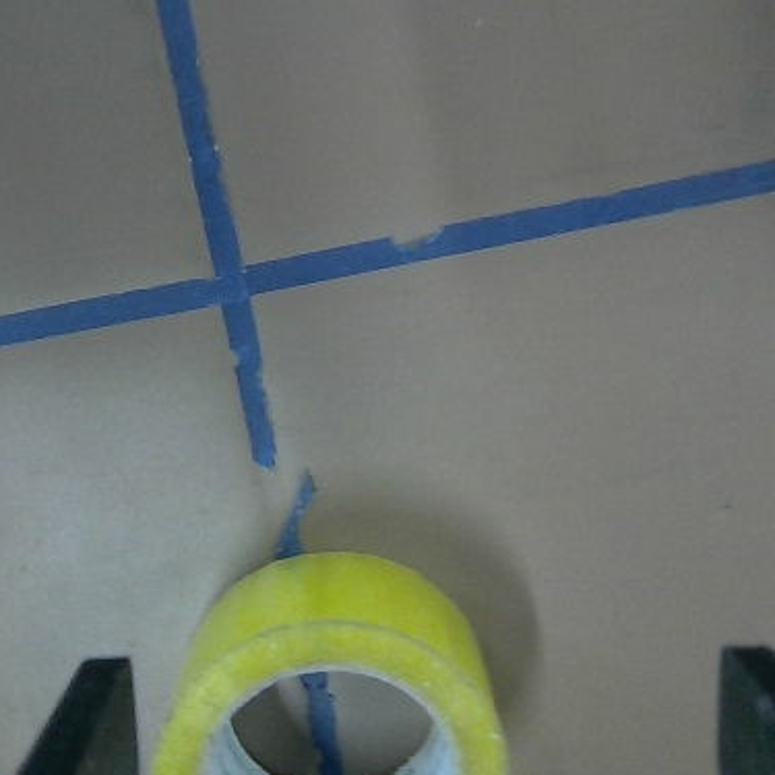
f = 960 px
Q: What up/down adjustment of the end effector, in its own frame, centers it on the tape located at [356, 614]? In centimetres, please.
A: down by 4.3 cm
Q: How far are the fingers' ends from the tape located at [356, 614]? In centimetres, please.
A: 13.6 cm
